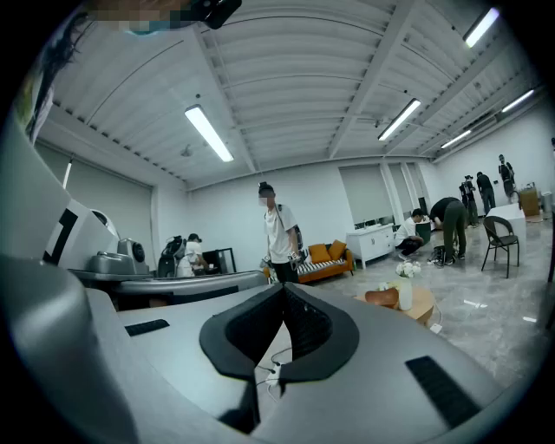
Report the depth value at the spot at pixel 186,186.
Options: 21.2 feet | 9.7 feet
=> 9.7 feet
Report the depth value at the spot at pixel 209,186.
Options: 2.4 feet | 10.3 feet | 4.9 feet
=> 10.3 feet
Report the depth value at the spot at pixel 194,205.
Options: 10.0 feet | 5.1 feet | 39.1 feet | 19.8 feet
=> 10.0 feet
